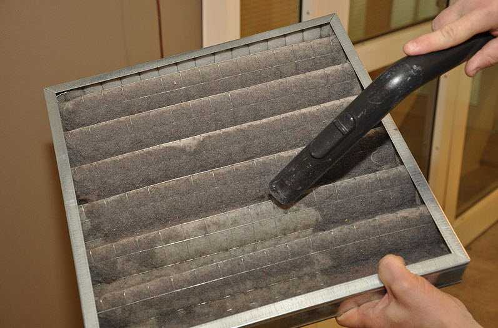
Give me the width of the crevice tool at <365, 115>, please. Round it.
Close to 4 cm.
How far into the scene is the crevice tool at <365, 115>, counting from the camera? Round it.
101 cm.
